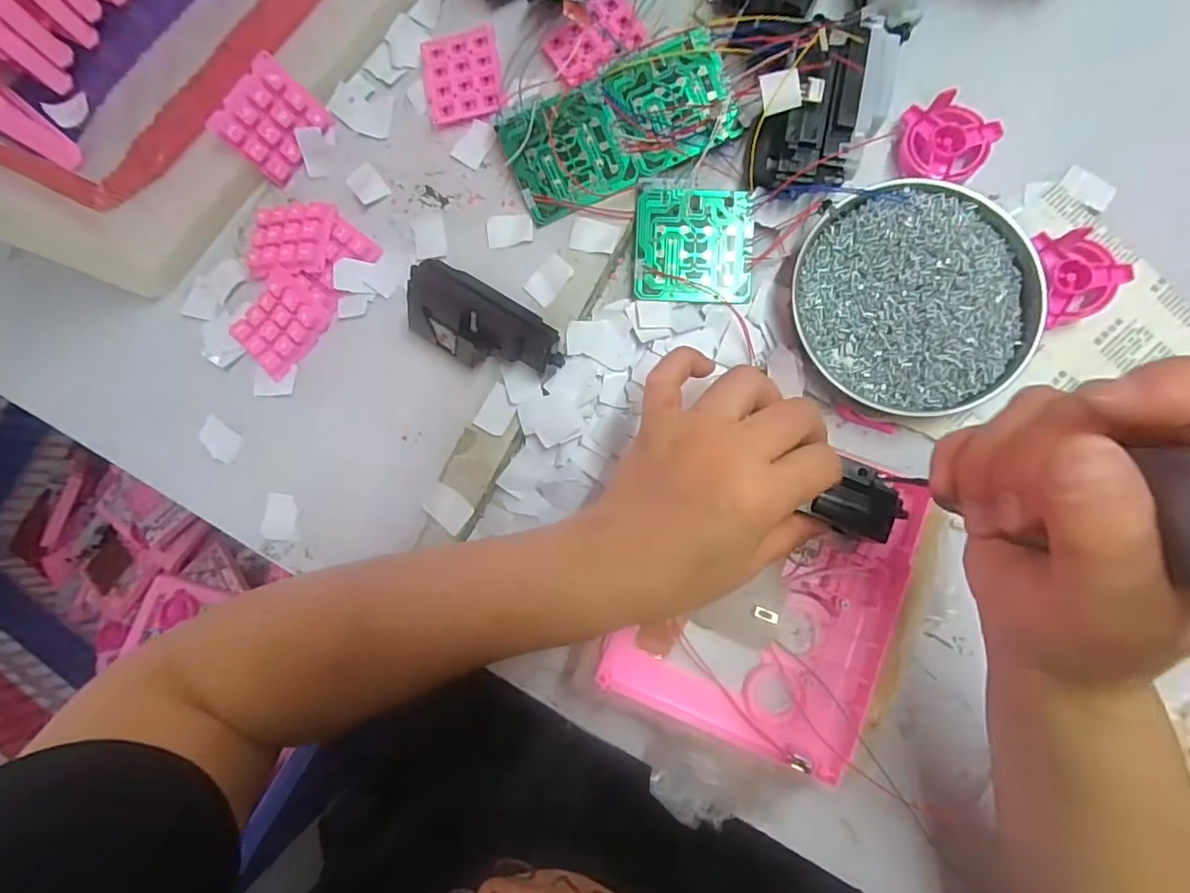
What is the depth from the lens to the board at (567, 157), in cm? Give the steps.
Edges: (536, 98), (584, 208)
Real span parallel to the image plane: about 7.5 cm
Span in the image = sqrt((584 - 536)^2 + (208 - 98)^2) = 120 px
Focal length: about 560 px
Depth = focal length * real span / span in the image = 560 * 7.5 / 120 = 35.0 cm
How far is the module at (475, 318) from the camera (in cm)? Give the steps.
Edges: (409, 272), (563, 364)
Real span parallel to the image plane: about 10.8 cm
Span in the image = sqrt((563 - 409)^2 + (364 - 272)^2) = 179 px
Depth = focal length * real span / span in the image = 560 * 10.8 / 179 = 33.8 cm
